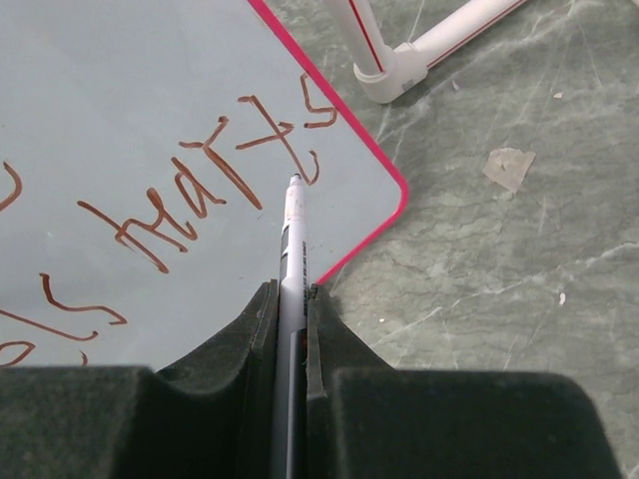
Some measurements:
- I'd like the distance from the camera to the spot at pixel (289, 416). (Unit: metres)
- 0.09 m
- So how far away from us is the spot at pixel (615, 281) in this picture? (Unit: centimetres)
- 30 cm
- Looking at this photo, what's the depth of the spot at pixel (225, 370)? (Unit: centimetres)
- 8 cm
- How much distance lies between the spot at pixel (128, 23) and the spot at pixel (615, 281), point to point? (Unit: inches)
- 13 in
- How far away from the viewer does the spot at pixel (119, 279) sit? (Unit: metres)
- 0.28 m
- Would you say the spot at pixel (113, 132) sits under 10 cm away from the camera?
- no
